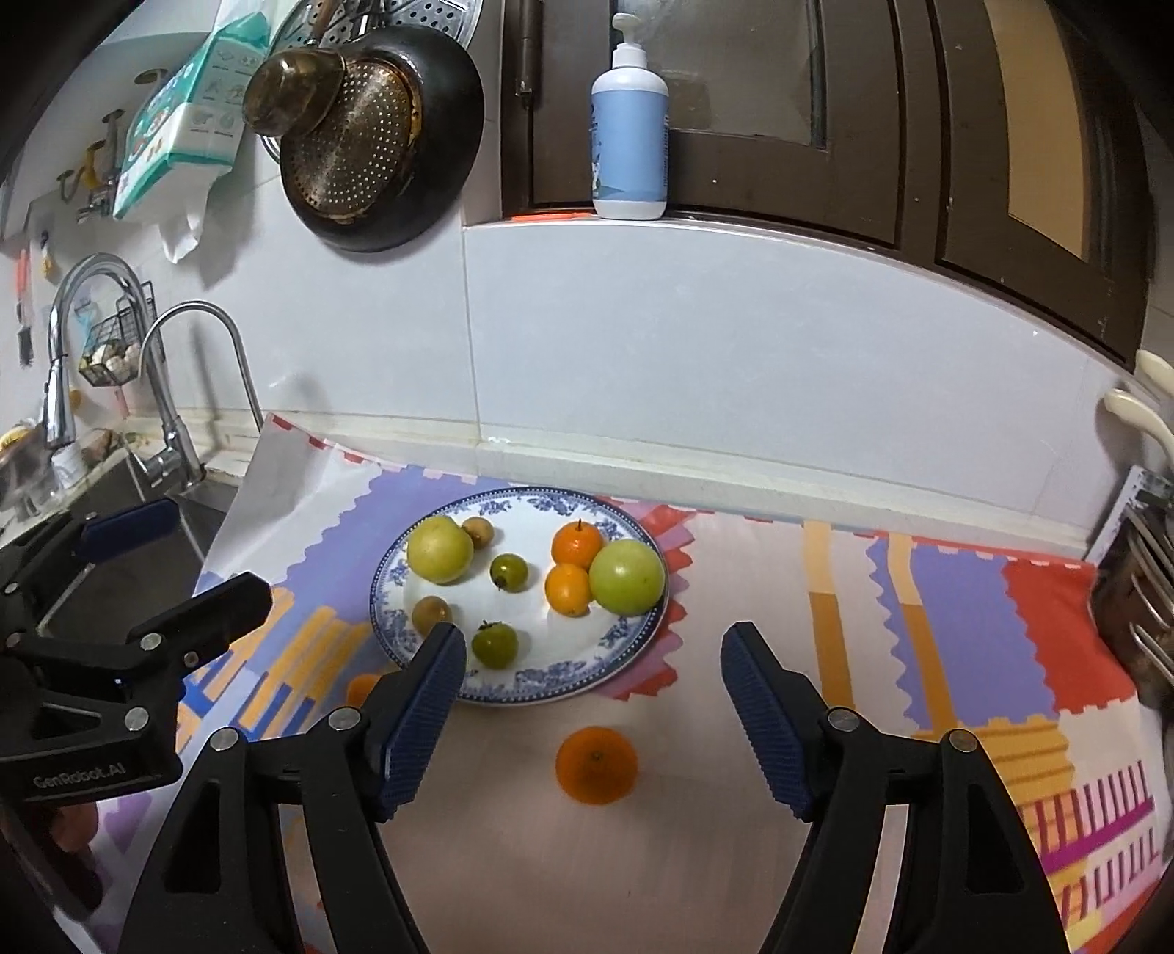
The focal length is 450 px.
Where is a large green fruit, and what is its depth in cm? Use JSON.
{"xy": [625, 571], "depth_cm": 27.8}
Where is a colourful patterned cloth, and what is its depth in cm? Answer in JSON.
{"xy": [931, 637], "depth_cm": 27.3}
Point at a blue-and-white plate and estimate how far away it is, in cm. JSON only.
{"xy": [564, 657], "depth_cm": 27.0}
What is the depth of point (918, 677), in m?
0.246
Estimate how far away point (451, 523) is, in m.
0.313
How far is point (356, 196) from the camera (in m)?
0.268
